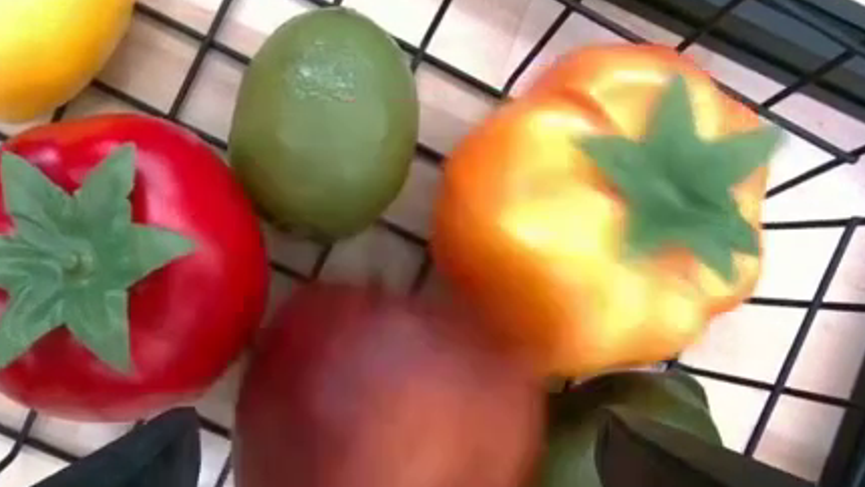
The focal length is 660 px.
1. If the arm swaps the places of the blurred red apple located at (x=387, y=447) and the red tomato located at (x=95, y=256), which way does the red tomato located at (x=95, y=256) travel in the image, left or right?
right
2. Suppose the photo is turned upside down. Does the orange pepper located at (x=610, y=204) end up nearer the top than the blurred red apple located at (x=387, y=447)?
no
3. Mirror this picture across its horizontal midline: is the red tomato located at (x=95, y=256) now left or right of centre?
left
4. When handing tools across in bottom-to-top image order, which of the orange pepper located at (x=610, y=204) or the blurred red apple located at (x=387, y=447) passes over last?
the orange pepper
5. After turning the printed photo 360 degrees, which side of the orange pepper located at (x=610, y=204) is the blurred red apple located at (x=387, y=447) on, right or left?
left
